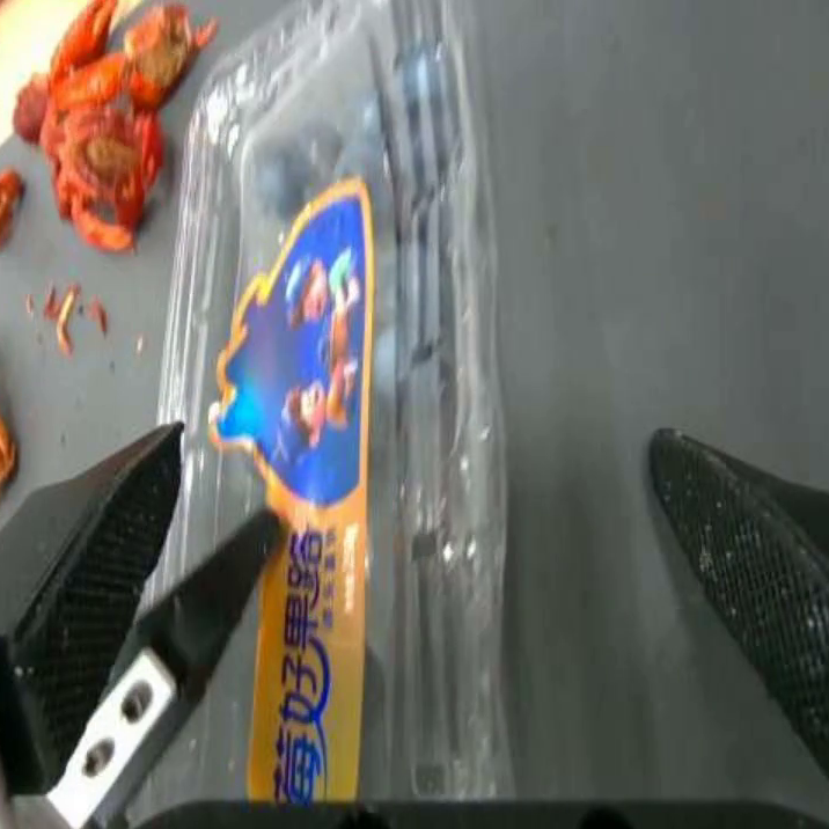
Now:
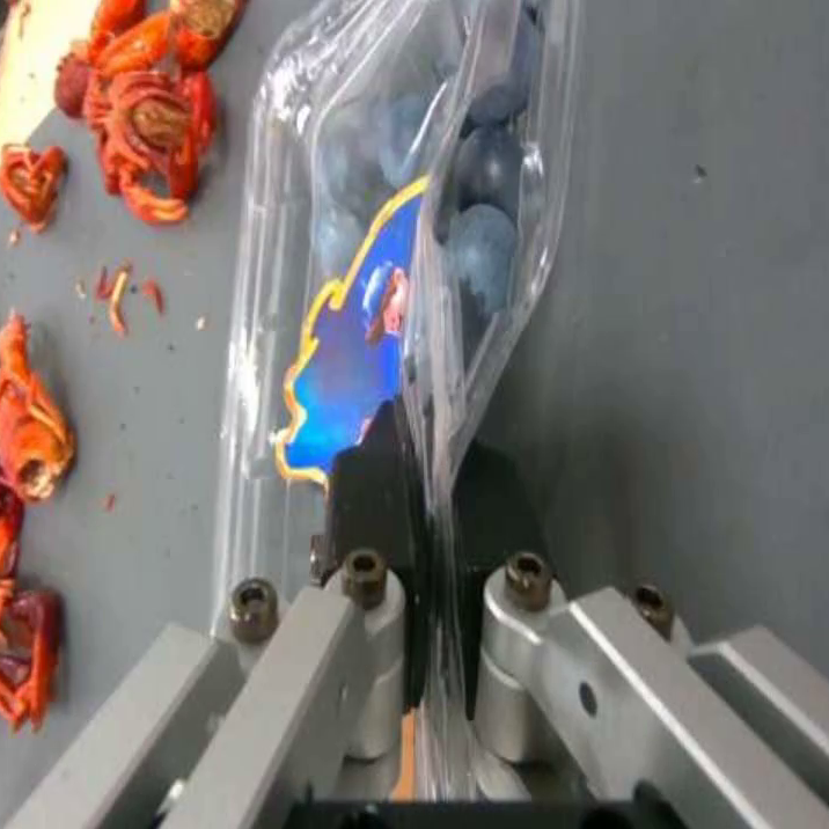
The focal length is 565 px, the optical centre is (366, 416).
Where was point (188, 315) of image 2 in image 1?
[129, 336]
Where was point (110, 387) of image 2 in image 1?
[53, 401]
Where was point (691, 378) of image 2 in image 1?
[537, 402]
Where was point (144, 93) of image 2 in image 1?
[96, 128]
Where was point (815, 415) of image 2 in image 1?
[623, 434]
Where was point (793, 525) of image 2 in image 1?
[604, 523]
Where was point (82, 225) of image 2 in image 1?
[34, 246]
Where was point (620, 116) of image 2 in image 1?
[494, 182]
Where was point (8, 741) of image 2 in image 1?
out of view
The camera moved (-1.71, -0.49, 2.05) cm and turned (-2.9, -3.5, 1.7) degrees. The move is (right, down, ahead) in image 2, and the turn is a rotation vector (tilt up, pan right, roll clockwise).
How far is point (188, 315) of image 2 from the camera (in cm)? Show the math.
In image 1: (129, 336)
Lens distortion: small, but non-square pixels can throw off triangulation
Estimated depth ≈ 24.3 cm
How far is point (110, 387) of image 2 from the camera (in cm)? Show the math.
In image 1: (53, 401)
Lens distortion: small
With the camera's turn undone = (53, 401) rotated by (2.9, 3.5, -1.7) degrees = (95, 382)
Shift in x = 95 − 110 = -15 px
Pixels from centre = 95 − 366 = -271 px
Depth = (focal length × move right − pixels from centre × move ahead) ÷ shift = (565 × (-1.71) − (-271) × 2.05) ÷ (-15) = (-966.15 − (-555.55)) ÷ (-15) = -410.6 ÷ (-15) = 27.4 cm
